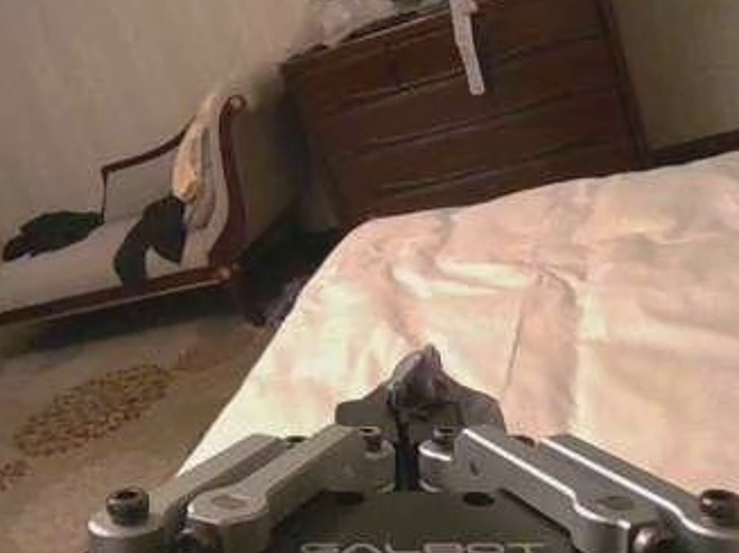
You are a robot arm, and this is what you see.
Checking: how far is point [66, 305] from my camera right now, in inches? Measured from the camera, point [66, 305] is 140.4 in away.
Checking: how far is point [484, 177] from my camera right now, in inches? Measured from the camera, point [484, 177] is 125.8 in away.
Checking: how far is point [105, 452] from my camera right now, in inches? Measured from the camera, point [105, 452] is 109.4 in away.
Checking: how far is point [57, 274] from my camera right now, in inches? Measured from the camera, point [57, 274] is 141.4 in away.
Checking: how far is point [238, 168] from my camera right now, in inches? Measured from the camera, point [238, 168] is 124.3 in away.
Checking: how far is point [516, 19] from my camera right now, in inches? Measured from the camera, point [516, 19] is 115.7 in away.
